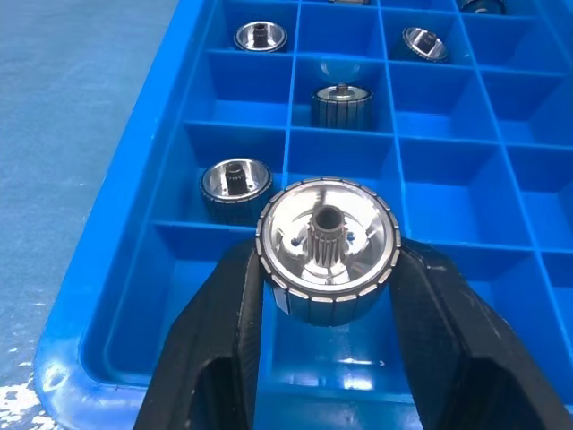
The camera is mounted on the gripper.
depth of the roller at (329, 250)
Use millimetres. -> Maybe 91 millimetres.
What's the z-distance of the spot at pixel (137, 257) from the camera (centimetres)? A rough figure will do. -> Close to 11 centimetres.
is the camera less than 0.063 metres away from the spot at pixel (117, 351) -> Nope
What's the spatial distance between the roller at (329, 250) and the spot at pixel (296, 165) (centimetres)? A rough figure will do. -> roughly 9 centimetres
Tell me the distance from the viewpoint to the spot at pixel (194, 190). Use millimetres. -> The camera is 173 millimetres from the spot at pixel (194, 190).
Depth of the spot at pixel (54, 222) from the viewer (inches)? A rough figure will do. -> Somewhere near 7 inches.
